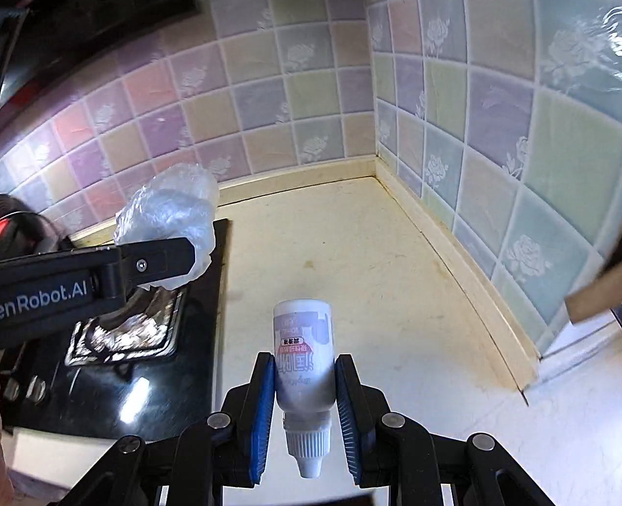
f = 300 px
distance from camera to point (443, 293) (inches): 13.4
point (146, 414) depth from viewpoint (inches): 10.1
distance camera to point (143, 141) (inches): 20.2
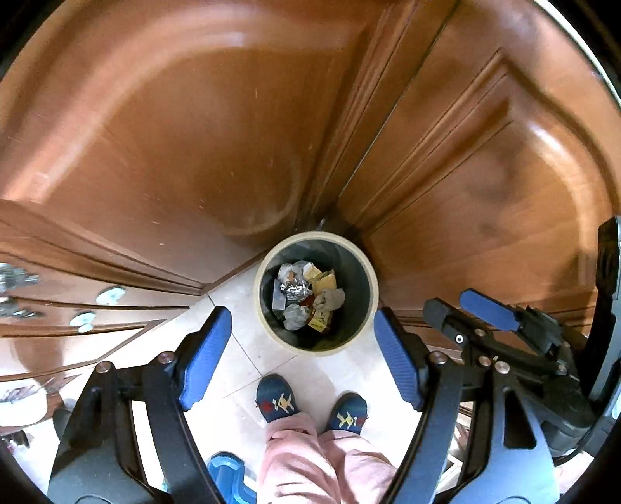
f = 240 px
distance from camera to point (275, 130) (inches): 6.5
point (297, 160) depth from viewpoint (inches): 9.1
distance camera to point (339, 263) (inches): 20.8
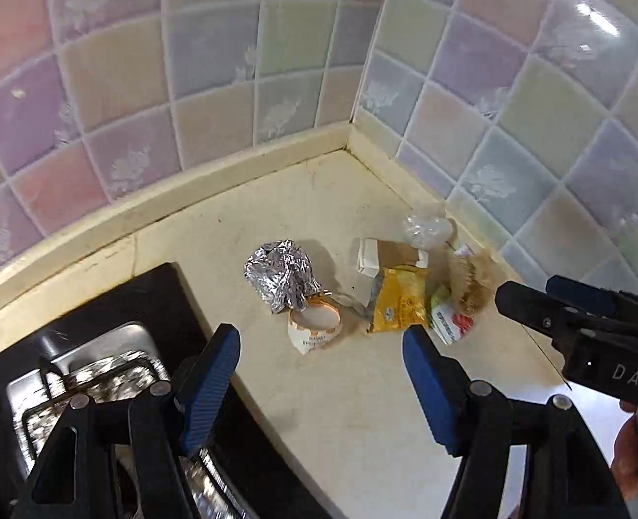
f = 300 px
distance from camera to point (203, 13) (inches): 8.5
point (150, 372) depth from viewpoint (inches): 9.7
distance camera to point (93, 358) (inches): 9.3
